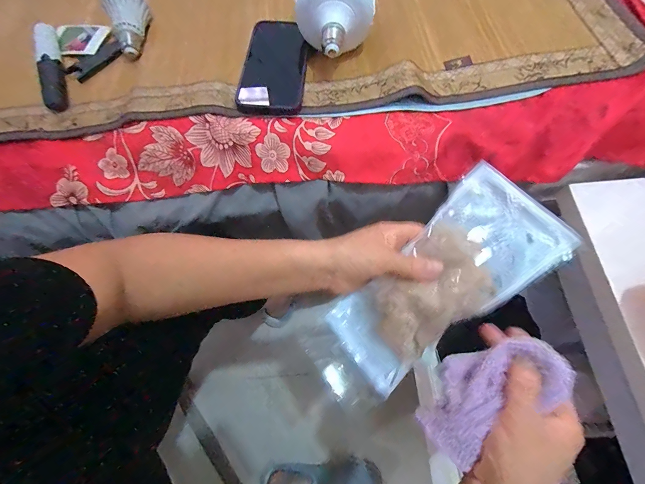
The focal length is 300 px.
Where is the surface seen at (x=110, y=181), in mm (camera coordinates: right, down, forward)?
(-254, -72, 360)

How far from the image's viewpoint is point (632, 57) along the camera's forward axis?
35.3 cm

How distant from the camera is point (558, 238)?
10.50 inches

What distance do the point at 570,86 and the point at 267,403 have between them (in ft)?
2.54

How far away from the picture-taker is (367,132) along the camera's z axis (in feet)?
1.16

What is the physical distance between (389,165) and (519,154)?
142 mm

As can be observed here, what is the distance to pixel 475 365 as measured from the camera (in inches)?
9.59

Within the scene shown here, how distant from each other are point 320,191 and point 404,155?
10.7cm

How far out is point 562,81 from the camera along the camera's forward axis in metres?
0.35

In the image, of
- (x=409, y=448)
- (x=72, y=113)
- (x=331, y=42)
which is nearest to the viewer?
(x=331, y=42)

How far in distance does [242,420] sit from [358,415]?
0.863 ft

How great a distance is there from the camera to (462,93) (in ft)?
1.19

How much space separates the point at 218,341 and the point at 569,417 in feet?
2.21

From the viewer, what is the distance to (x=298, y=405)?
69.1 cm

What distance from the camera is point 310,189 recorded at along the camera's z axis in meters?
0.36

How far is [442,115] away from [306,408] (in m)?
0.65

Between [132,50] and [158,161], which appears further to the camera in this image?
[132,50]

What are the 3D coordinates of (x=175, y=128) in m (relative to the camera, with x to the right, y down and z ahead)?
(-0.170, -0.132, 0.347)

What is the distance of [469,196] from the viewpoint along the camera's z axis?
292mm

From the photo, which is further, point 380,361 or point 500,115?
point 500,115

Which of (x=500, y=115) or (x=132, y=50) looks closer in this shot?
(x=500, y=115)

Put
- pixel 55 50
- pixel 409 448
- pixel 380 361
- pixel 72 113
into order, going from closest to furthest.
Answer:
pixel 380 361 → pixel 72 113 → pixel 55 50 → pixel 409 448

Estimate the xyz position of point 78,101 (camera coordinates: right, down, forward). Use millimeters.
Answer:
(-309, -178, 380)
